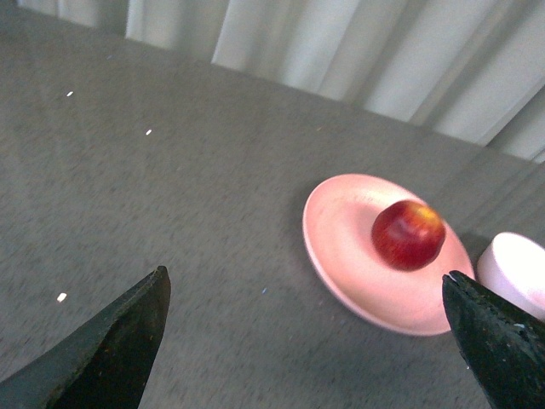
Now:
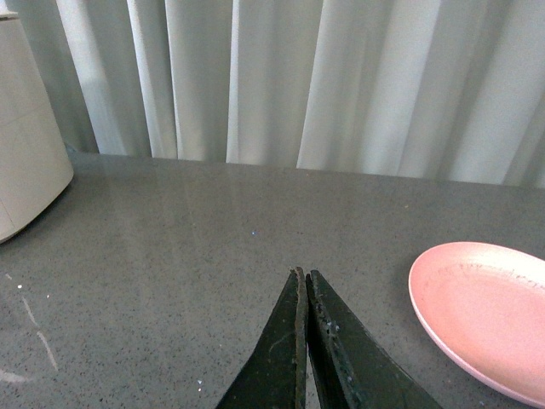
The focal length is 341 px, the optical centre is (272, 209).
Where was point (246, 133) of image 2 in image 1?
[153, 3]
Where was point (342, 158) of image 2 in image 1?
[264, 61]
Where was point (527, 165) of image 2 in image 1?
[434, 108]
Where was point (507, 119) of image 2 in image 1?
[431, 57]
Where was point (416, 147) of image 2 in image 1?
[341, 67]
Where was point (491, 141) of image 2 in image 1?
[411, 77]
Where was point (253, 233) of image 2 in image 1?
[148, 132]
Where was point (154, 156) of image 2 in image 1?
[22, 4]
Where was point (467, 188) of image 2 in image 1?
[377, 120]
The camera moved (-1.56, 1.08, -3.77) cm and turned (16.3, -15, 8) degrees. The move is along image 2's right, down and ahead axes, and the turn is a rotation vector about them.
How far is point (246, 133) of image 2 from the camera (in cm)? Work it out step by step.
In image 1: (153, 3)
Lens distortion: small
Corrected for the turn = (153, 3) rotated by (-16.3, 15, -8) degrees = (238, 136)
Shift in x = 238 - 246 = -8 px, too small to triangulate
Estimated depth ≈ 70.0 cm
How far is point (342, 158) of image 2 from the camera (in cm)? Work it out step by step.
In image 1: (264, 61)
Lens distortion: small
Corrected for the turn = (264, 61) rotated by (-16.3, 15, -8) degrees = (339, 161)
Shift in x = 339 - 342 = -3 px, too small to triangulate
Estimated depth ≈ 72.1 cm
